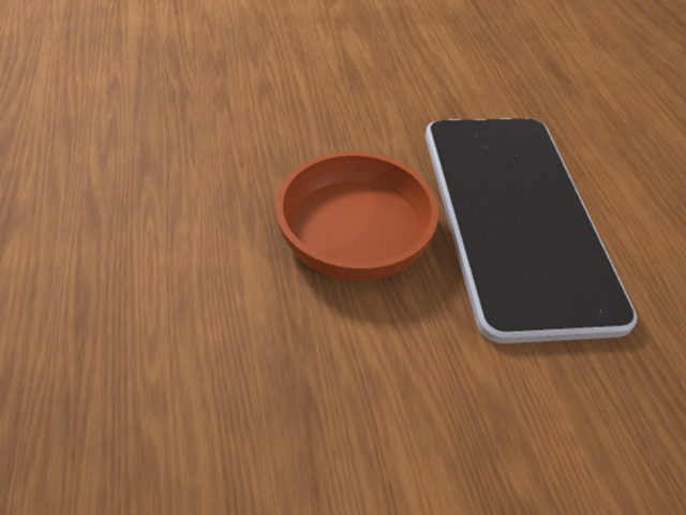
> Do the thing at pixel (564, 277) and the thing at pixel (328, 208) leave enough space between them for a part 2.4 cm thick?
nope
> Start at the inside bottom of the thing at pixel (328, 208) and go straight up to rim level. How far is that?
1.5 cm
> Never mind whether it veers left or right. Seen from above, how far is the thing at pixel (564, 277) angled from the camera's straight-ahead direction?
8 deg
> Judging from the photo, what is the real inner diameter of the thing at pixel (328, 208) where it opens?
7.5 cm
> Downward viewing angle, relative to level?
50 deg
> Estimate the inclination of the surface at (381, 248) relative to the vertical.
90 deg
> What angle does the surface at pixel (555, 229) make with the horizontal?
0 deg
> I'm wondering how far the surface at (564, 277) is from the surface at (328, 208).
12.5 cm
